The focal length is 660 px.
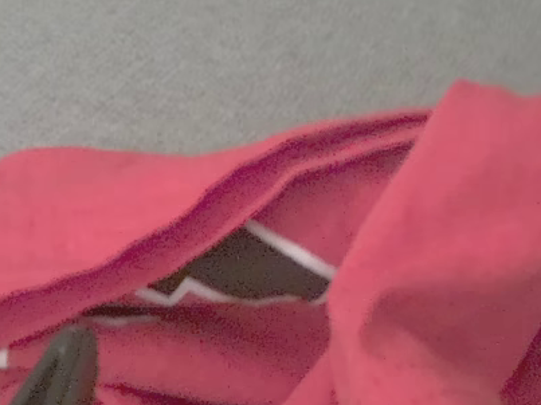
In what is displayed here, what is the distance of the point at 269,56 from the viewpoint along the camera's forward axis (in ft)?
0.894

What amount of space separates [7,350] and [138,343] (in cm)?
2.9

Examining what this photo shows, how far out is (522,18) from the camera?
276mm

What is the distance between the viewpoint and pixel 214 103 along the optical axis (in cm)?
25.6

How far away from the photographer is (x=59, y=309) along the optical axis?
13.8 centimetres

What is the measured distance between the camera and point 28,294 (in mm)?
139

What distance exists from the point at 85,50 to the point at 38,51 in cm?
2.4

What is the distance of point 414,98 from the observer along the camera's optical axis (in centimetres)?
24.7

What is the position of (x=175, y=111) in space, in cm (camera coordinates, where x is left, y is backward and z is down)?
(3.7, -25.5, -3.4)

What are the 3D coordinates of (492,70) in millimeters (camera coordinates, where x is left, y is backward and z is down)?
(-81, -255, -48)

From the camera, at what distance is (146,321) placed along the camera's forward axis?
0.152 meters

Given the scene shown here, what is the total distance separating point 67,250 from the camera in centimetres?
14.4

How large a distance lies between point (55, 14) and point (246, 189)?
21.5 centimetres

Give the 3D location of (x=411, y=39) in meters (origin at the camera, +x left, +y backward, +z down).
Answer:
(-0.055, -0.271, -0.063)

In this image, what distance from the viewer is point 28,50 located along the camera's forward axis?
0.985ft

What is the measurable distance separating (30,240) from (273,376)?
0.213ft
